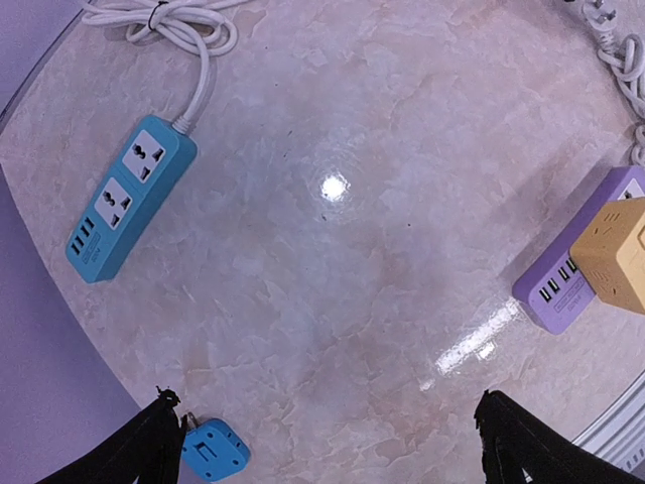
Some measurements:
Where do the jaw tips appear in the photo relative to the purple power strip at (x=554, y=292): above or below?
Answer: Below
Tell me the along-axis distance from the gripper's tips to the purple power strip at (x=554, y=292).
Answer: 12.4 centimeters
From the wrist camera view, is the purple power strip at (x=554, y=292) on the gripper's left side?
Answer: No
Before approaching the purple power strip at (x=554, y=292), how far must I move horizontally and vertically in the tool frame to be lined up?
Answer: Right by 17.3 centimeters and down by 4.6 centimeters
